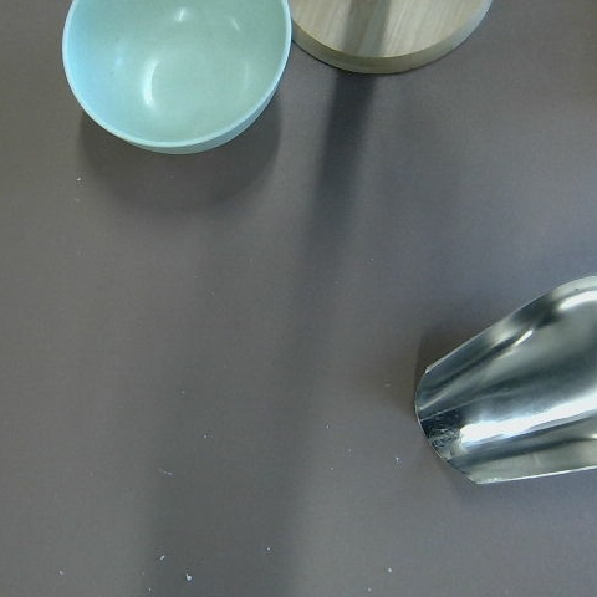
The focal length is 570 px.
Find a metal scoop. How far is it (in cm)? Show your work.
Position in the image: (530, 401)
Endpoints: (518, 310), (542, 475)
Size in pixels = sqrt((542 - 518)**2 + (475 - 310)**2) = 167 px
Physical size ~ 9.5 cm
Distance from the camera = focal length * physical size / size in pixels = 570 * 9.5 / 167 = 32.4 cm
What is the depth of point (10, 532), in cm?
36.3
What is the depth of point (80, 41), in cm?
35.2
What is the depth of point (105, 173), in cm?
38.9
